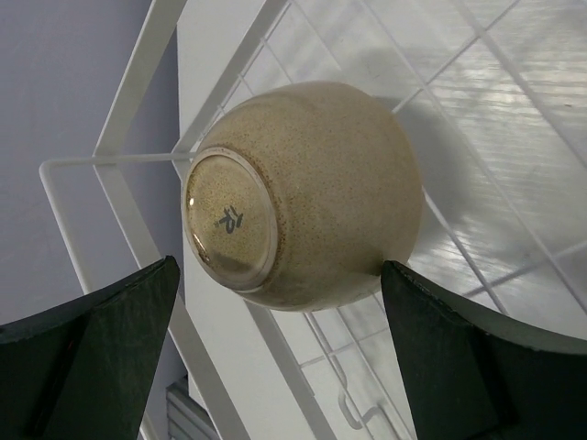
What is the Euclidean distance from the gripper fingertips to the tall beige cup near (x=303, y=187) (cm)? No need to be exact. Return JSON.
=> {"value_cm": 4}
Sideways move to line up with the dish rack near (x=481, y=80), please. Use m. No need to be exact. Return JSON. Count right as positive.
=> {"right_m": 0.10}
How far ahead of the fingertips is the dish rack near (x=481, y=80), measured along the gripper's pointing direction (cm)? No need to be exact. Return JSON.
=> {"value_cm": 9}
